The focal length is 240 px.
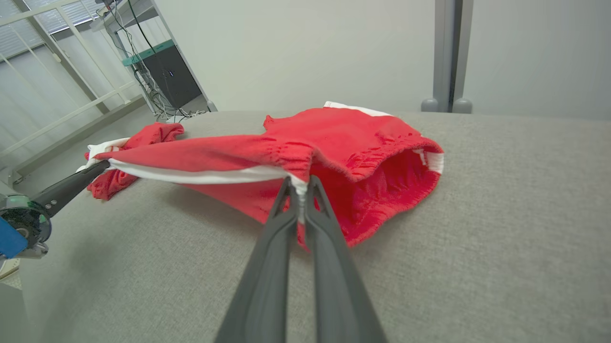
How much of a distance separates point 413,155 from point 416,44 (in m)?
0.431

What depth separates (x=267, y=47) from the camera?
74.4cm

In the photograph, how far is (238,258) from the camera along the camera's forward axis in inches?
8.47

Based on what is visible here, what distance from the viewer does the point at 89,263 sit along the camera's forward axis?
0.282 meters

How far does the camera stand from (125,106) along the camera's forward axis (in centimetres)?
222.2

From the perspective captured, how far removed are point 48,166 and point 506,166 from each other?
287.2 cm

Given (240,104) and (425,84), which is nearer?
(425,84)

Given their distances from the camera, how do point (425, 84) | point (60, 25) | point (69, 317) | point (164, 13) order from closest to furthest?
1. point (69, 317)
2. point (425, 84)
3. point (164, 13)
4. point (60, 25)

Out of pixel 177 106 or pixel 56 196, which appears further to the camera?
pixel 177 106

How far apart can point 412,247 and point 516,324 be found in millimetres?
70

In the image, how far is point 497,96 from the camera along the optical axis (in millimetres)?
494

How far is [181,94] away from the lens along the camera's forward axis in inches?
72.32

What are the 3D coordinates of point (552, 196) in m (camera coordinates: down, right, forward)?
(0.022, 0.197, 0.178)

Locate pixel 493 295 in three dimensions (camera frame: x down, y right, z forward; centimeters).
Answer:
(7.9, 11.7, 14.0)

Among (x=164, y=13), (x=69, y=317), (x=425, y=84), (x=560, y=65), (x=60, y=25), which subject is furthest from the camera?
(x=60, y=25)

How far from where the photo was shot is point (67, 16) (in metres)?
1.777

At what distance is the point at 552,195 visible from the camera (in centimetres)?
17.9

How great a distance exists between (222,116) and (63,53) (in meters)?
2.354

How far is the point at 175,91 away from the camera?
1.802 meters

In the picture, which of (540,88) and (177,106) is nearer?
(540,88)

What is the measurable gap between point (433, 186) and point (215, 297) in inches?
8.27

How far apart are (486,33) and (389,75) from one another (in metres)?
0.206

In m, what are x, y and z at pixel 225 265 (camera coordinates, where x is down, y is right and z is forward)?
(0.089, -0.073, 0.215)
